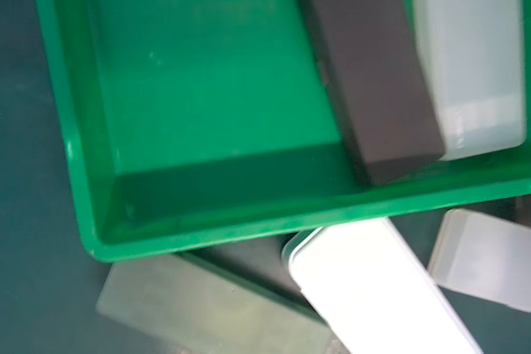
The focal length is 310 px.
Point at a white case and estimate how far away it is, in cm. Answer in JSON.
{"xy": [365, 282], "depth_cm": 26.1}
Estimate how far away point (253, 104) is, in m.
0.258
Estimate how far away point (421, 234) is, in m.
0.290
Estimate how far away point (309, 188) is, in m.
0.271
